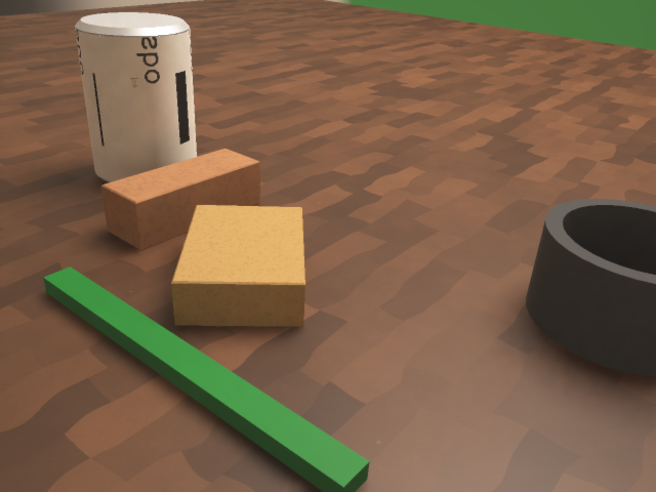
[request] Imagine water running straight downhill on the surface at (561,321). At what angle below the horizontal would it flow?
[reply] 90°
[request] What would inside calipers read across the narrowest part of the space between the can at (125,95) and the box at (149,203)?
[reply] 1.0 inches
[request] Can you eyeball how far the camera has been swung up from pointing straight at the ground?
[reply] 62°
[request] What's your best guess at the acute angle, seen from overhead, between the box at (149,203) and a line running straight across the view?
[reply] 50°
